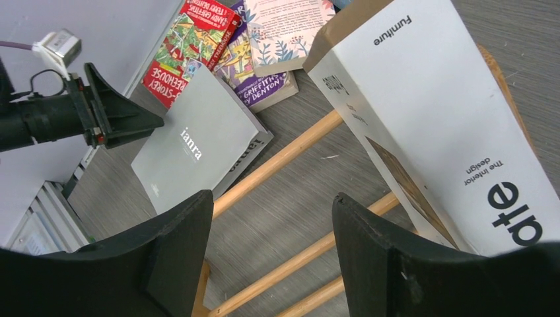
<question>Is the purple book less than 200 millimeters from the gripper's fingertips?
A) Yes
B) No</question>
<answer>B</answer>
